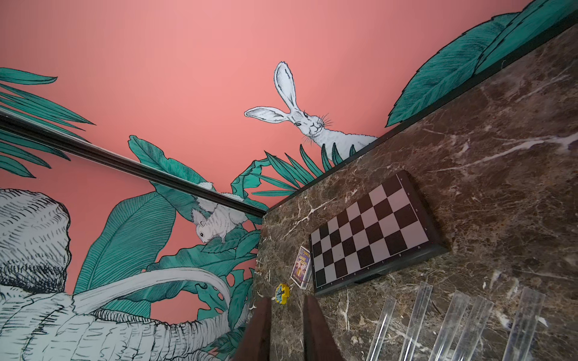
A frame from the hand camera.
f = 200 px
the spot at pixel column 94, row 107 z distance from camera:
0.56 metres
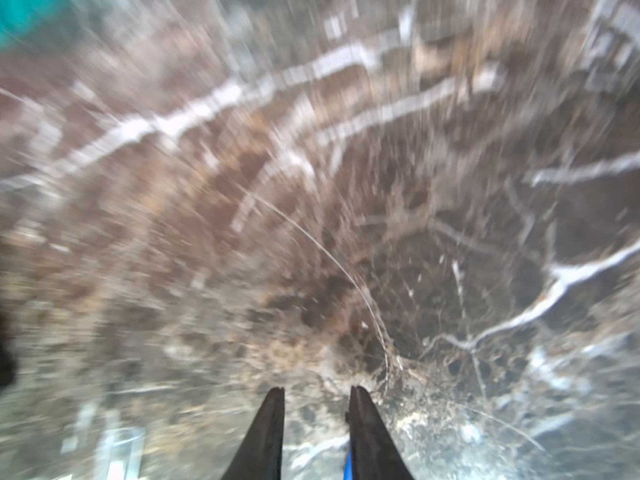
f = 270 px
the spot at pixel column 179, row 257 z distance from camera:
0.16 metres
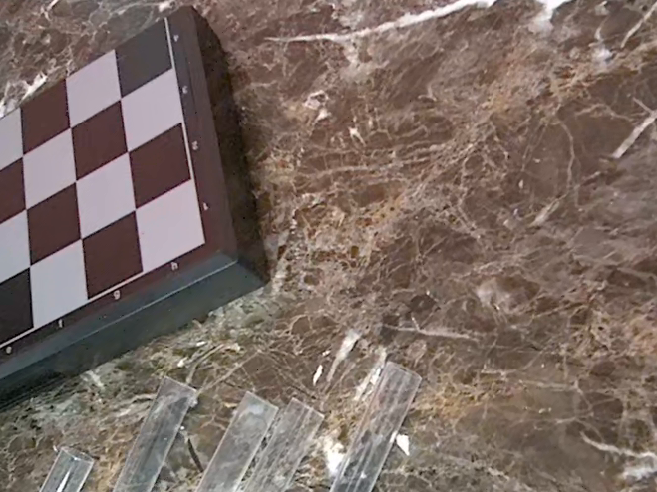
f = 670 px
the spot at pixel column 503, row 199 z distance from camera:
0.28 metres
